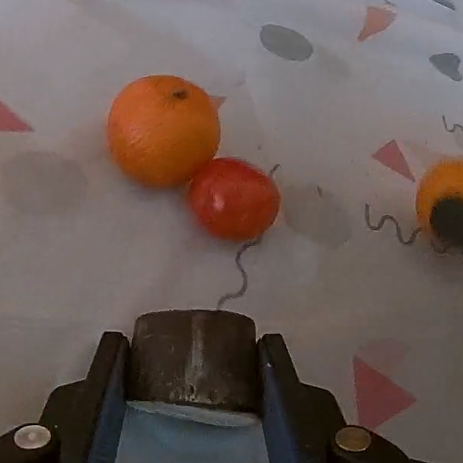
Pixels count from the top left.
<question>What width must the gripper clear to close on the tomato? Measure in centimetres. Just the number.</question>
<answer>2.9</answer>
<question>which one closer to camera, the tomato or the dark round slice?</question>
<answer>dark round slice</answer>
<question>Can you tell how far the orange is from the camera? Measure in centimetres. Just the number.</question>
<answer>14.9</answer>
